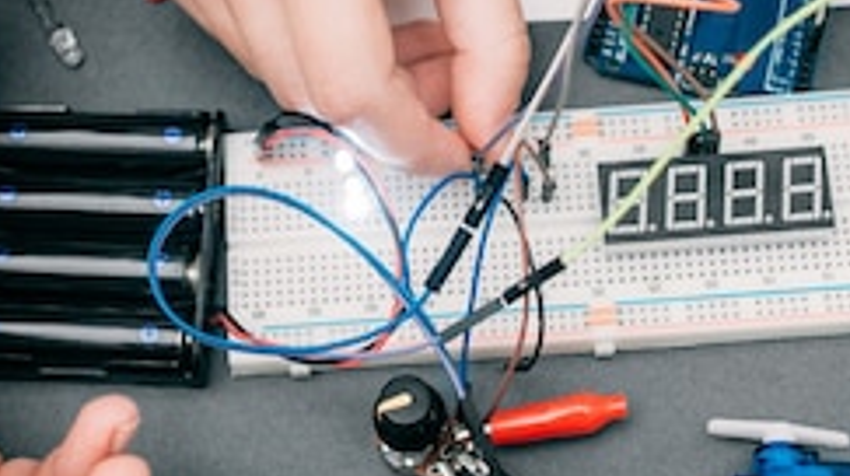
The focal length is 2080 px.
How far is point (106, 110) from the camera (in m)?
0.474
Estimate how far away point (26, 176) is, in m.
0.467
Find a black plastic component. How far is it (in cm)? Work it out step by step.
Position in the image: (85, 246)
Opposite edges: (12, 376), (155, 113)
Size in pixels = sqrt((155 - 12)^2 + (376 - 113)^2) = 299 px
Real size: about 6.6 cm
Depth = focal length * real size / size in pixels = 2080 * 6.6 / 299 = 45.9 cm
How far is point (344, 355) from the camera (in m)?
0.444
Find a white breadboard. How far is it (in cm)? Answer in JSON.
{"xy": [631, 281], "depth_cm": 45.1}
